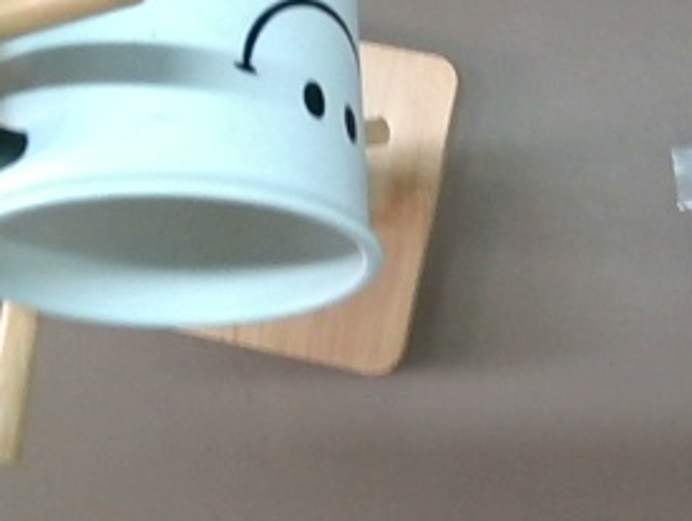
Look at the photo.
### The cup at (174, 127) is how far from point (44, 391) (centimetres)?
~37.2 cm

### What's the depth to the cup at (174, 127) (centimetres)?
~20.3 cm

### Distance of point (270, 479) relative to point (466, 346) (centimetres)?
~12.1 cm

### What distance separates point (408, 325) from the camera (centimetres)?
~48.2 cm

